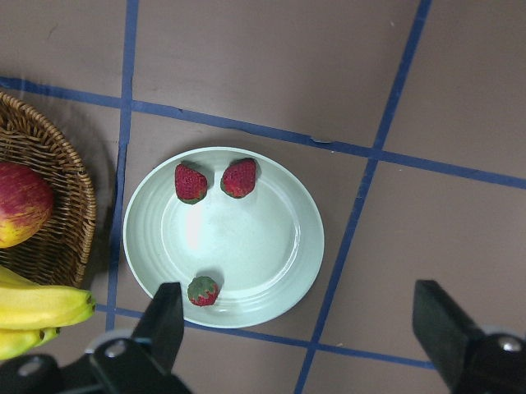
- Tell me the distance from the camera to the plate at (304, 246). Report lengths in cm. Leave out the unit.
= 38.6
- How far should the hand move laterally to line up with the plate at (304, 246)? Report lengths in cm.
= 1.9 to the right
